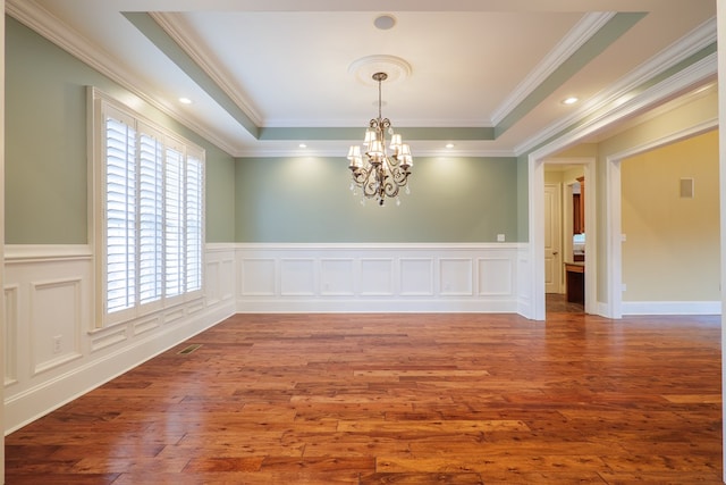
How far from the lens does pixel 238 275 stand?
554 centimetres

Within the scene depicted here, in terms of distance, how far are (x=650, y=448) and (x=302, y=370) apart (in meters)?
2.45

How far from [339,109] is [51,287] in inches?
140

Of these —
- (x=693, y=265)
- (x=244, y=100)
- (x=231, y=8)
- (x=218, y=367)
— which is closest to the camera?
(x=231, y=8)

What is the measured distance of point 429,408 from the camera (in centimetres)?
234

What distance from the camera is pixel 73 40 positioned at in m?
2.41

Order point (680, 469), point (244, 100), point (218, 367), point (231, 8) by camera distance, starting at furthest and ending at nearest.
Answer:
point (244, 100)
point (218, 367)
point (231, 8)
point (680, 469)

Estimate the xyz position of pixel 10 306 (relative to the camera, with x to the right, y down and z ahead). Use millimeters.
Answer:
(-2152, 388, 2062)

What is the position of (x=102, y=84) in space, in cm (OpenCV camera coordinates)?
(-212, -128, 275)

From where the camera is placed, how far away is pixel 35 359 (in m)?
2.21

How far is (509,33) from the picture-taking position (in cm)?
285

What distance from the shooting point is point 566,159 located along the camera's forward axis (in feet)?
17.7

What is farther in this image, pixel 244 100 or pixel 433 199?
pixel 433 199

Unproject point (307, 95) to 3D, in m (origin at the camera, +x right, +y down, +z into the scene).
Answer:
(-0.67, -1.78, 4.10)

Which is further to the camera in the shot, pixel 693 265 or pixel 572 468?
pixel 693 265

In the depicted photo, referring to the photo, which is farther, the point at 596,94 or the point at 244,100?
the point at 244,100

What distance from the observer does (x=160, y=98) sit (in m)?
3.45

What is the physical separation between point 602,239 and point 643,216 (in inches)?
28.2

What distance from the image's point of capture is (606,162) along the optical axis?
5168 millimetres

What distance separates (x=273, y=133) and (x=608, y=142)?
5084 mm

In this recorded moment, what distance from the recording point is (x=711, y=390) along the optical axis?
260cm

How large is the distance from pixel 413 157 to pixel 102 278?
4407mm

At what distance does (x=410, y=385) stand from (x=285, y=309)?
327 cm
